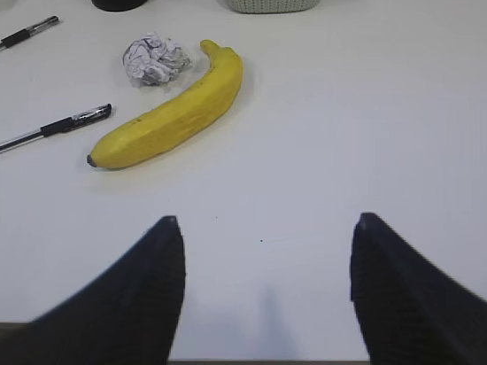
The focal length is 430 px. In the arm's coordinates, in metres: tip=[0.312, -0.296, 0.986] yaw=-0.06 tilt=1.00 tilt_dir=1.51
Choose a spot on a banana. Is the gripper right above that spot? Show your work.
Banana: at (164, 128)
Going straight down, the gripper lands at: (261, 343)
Error right in the picture: about -0.087 m
Error up in the picture: about 0.175 m
Picture right, in the arm's axes = (cos(yaw), sin(yaw)) = (cos(-0.06), sin(-0.06)) = (0.998, -0.060)
Picture up, in the arm's axes = (-sin(yaw), cos(yaw)) = (0.060, 0.998)
Move = error right * picture right + error up * picture up = -0.087 * (0.998, -0.060) + 0.175 * (0.060, 0.998) = (-0.076, 0.180) m
Goal = tip + move = (0.312, -0.296) + (-0.076, 0.180) = (0.236, -0.116) m
Length of the move = sqrt((-0.076)^2 + 0.180^2) = 0.195 m
Lined up (within 0.02 m)? 0.195 >= 0.02, so no
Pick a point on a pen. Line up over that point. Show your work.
Pen: at (79, 120)
Going straight down, the gripper lands at: (261, 343)
Error right in the picture: about -0.178 m
Error up in the picture: about 0.205 m
Picture right, in the arm's axes = (cos(yaw), sin(yaw)) = (cos(-0.06), sin(-0.06)) = (0.998, -0.060)
Picture up, in the arm's axes = (-sin(yaw), cos(yaw)) = (0.060, 0.998)
Move = error right * picture right + error up * picture up = -0.178 * (0.998, -0.060) + 0.205 * (0.060, 0.998) = (-0.165, 0.215) m
Goal = tip + move = (0.312, -0.296) + (-0.165, 0.215) = (0.147, -0.081) m
Length of the move = sqrt((-0.165)^2 + 0.215^2) = 0.271 m
Lined up before moving (within 0.02 m)? 0.271 >= 0.02, so no
